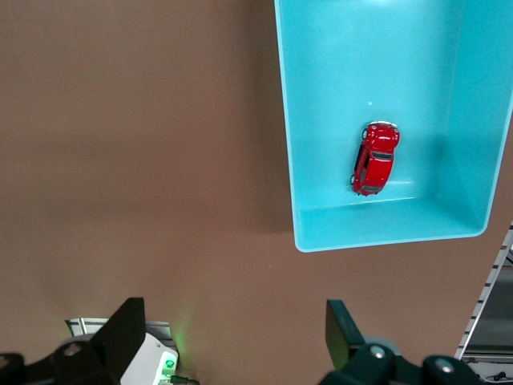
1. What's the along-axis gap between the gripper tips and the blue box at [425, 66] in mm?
260
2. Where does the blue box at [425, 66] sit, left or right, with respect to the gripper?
right
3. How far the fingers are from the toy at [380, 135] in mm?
341
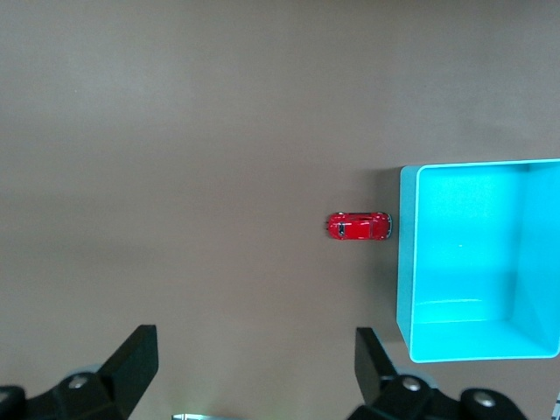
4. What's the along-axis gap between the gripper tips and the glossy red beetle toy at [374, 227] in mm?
412
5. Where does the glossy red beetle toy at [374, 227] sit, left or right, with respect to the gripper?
right
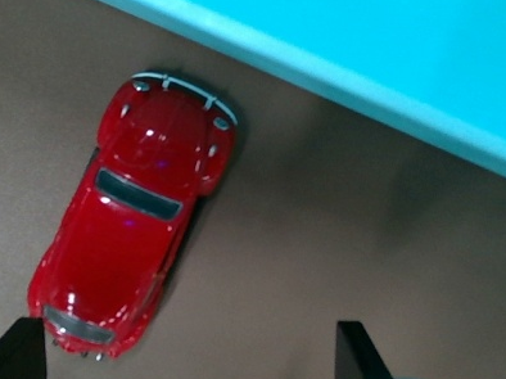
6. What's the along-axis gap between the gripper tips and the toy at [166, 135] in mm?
16
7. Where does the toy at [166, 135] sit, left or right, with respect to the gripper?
left
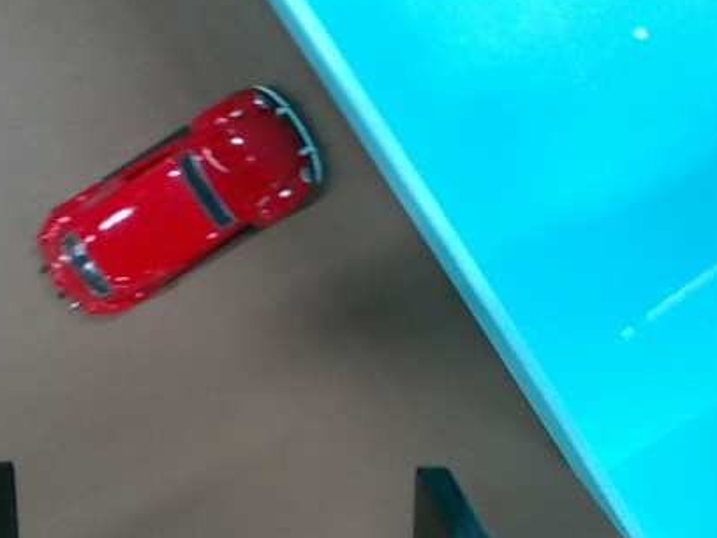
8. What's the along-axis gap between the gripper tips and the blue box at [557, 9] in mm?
111
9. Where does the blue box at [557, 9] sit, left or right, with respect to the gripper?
right
